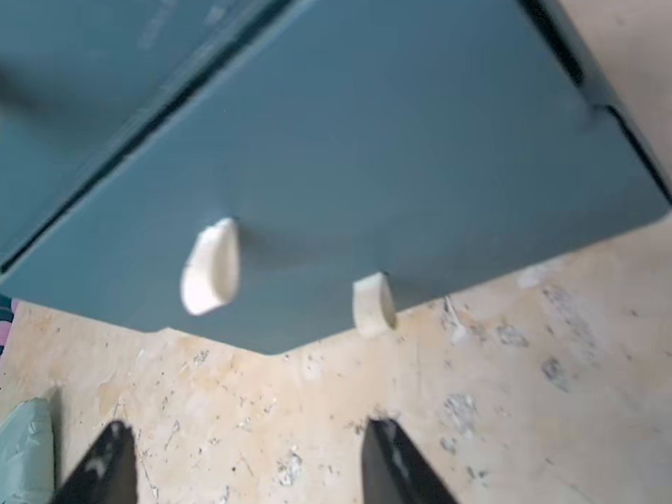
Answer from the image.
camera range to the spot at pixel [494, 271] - 20.2 cm.
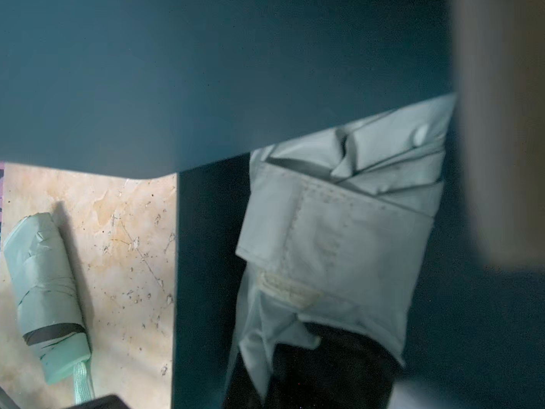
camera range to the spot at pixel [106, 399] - 8.0 cm.
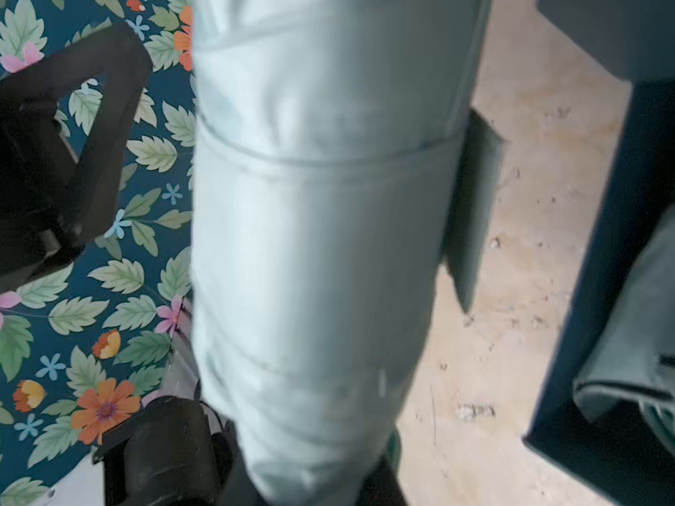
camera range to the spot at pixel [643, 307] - 19.3 cm.
